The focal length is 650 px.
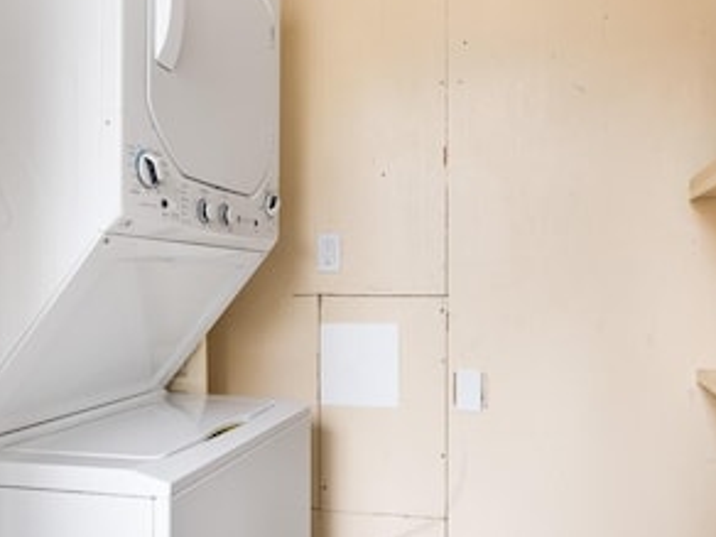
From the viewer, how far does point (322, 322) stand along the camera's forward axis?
1.98m

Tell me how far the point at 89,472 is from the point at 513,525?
123 cm

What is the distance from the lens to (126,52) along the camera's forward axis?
3.46ft

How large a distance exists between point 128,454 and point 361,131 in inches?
46.7

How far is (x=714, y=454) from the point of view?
5.43 ft

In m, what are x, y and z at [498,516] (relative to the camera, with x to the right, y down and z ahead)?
(0.41, 0.71, 1.81)

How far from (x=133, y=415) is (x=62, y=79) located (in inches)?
29.5

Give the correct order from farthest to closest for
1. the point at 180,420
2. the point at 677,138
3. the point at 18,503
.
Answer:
the point at 677,138, the point at 180,420, the point at 18,503

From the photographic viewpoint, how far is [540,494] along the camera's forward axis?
5.86 ft

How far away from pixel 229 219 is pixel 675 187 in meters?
1.18

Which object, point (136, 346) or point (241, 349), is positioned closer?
point (136, 346)

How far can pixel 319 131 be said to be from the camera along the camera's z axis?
6.57 ft

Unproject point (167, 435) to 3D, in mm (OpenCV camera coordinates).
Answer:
(-369, 330, 1283)

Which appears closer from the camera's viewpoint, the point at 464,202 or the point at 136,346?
the point at 136,346

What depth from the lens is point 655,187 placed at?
1724mm

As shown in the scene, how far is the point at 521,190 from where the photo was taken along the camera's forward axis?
183 centimetres

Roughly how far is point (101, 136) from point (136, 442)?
56 centimetres

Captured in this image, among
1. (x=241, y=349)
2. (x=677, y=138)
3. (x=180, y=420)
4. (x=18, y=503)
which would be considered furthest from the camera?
(x=241, y=349)

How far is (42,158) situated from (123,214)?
18cm

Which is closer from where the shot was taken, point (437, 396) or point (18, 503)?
point (18, 503)

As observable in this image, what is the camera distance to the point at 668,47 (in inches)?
68.0

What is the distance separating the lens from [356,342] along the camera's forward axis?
1953 millimetres

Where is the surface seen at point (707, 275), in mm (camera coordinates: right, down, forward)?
(936, 22, 1678)
